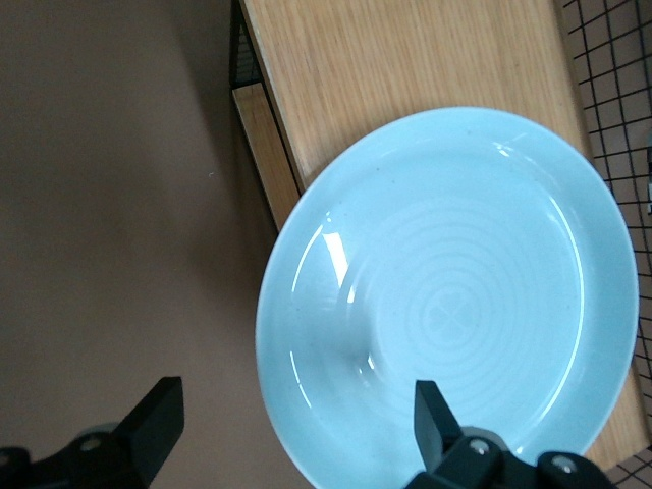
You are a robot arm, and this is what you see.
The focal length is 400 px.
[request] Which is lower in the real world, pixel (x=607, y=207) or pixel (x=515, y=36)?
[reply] Pixel (x=515, y=36).
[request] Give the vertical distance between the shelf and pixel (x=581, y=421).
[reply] Around 2.0 centimetres.
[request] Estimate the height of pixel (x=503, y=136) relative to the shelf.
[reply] Around 1.9 centimetres.
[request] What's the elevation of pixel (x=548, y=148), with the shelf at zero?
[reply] Around 2.2 centimetres.
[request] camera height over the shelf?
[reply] Around 16.7 centimetres.
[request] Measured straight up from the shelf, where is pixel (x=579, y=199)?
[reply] Around 1.8 centimetres.
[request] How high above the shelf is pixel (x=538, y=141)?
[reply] Around 2.2 centimetres.
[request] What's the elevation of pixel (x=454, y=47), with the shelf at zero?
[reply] Around 0.0 centimetres.
